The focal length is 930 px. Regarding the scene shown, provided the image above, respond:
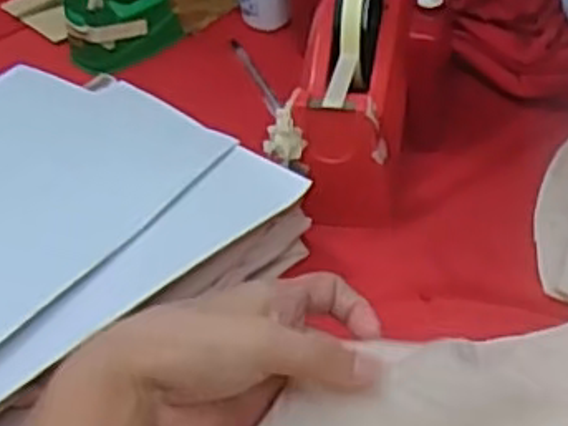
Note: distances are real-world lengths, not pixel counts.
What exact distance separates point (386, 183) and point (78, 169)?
20.4cm

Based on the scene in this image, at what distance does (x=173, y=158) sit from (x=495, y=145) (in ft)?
0.771

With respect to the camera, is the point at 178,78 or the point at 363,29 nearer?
the point at 363,29

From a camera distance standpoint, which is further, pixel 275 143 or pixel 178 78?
pixel 178 78

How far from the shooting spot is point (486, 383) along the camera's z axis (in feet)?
1.477

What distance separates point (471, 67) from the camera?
2.343ft

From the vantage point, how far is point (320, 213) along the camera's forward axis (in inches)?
23.87

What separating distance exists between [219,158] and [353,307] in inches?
7.51

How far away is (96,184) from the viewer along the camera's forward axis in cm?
60.2

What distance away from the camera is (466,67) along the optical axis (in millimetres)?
717

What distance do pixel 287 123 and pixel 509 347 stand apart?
0.194m

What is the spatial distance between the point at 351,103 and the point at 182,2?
27.9 centimetres

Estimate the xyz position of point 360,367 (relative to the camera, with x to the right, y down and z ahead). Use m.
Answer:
(0.033, 0.067, 0.404)

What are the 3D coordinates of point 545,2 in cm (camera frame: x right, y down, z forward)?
(18.5, -14.8, 66.0)

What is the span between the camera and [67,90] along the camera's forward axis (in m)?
0.677

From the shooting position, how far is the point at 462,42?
71.4cm

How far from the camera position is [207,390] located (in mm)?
384

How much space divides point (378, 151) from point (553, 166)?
12.9 cm

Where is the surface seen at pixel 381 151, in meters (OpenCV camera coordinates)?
(0.062, -0.039, 0.592)

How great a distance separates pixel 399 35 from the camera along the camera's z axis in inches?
25.26
